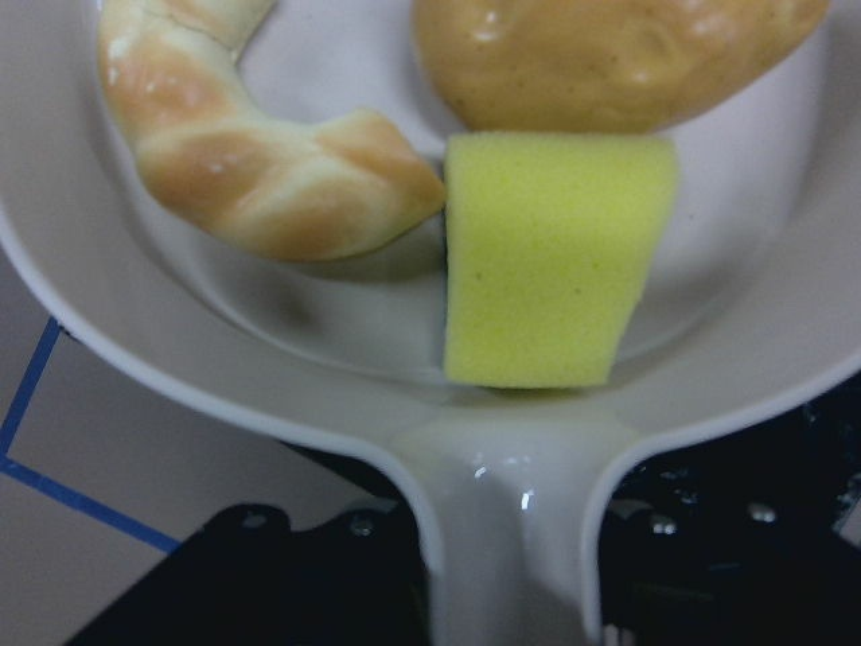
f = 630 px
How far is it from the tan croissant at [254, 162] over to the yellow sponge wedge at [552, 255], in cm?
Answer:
Somewhere around 7.1 cm.
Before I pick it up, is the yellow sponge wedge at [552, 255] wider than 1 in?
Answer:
Yes
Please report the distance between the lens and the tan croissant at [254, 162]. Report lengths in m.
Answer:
The tan croissant at [254, 162] sits about 0.144 m away.
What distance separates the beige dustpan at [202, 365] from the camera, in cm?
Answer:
13.9 cm from the camera.
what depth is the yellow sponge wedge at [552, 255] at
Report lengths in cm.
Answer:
That's 14.2 cm.
